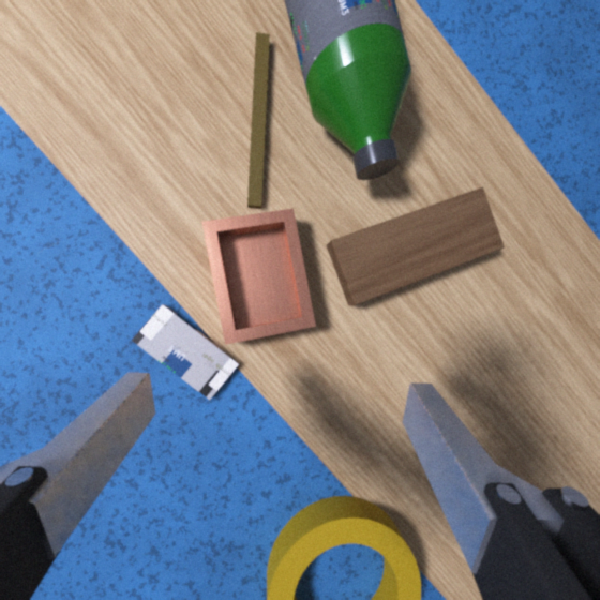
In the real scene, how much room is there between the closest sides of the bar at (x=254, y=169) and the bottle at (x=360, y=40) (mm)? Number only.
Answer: 18
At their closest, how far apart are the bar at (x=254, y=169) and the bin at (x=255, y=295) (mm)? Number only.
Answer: 11
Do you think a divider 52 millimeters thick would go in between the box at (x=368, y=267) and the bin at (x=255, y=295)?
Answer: no
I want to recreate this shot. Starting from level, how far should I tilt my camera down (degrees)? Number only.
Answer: 83
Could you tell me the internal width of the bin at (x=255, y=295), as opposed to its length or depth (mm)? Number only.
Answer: 47
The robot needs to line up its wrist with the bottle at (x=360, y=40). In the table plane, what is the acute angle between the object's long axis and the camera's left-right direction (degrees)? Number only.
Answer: 76
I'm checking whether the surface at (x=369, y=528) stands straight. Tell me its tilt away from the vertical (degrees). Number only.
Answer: 90
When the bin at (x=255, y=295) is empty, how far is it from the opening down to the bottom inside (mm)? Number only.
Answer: 15
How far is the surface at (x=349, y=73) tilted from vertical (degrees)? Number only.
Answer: 46
